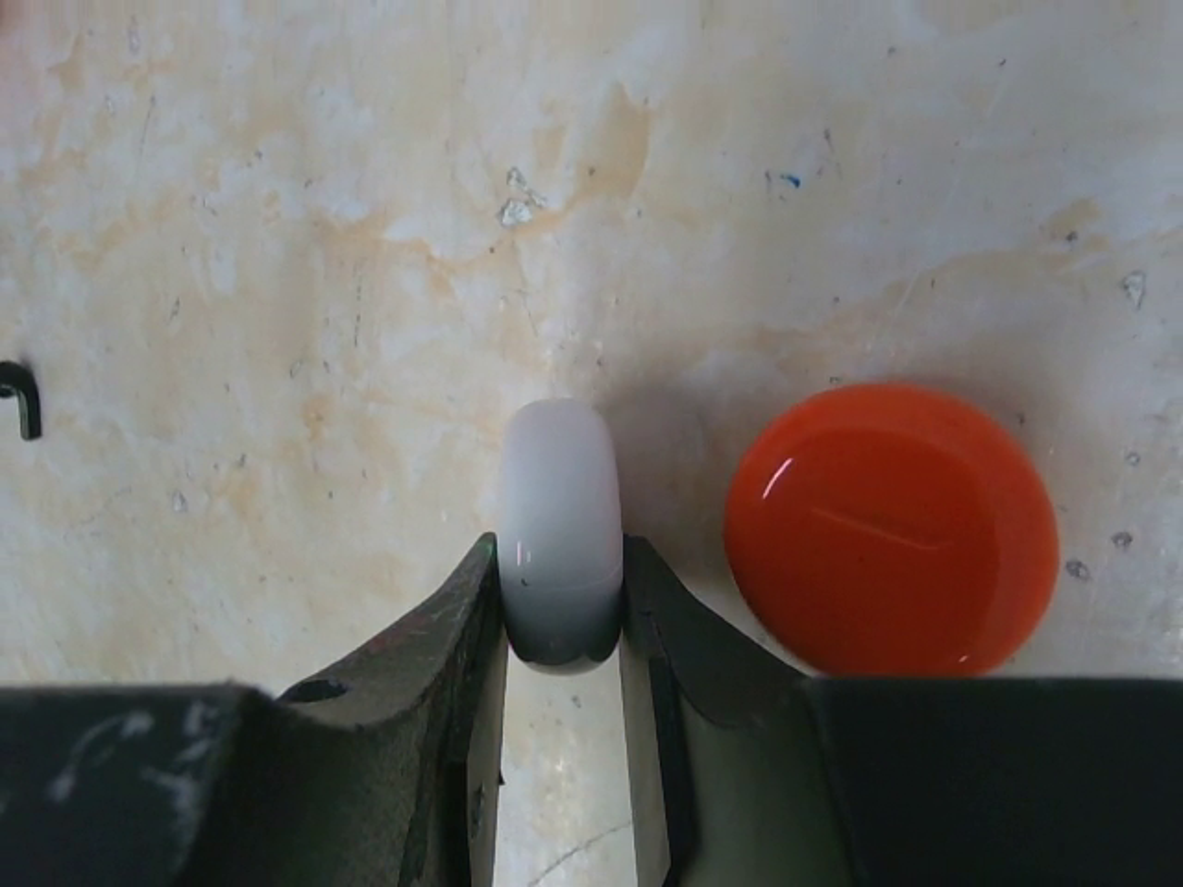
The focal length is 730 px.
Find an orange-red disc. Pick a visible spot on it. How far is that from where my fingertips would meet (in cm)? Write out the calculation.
Where the fingertips would meet: pixel (573, 548), depth ≈ 14.9 cm
Orange-red disc: pixel (893, 529), depth ≈ 10.4 cm
Ahead = object depth - fingertip depth = 10.4 - 14.9 = -4.5 cm
Right of the fingertips ≈ 4.7 cm
Down from the fingertips ≈ -0.9 cm
Total distance = √(ahead² + right² + down²) = √((-4.5)² + 4.7² + (-0.9)²) = 6.6 cm
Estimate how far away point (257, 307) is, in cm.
20.5
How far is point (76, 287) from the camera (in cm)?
25.9
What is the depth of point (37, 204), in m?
0.264
